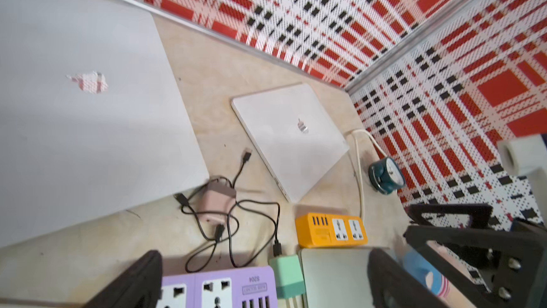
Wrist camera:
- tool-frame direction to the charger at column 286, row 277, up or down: Down.
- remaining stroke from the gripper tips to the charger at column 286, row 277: 4.4 in.
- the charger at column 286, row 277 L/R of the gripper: Right.
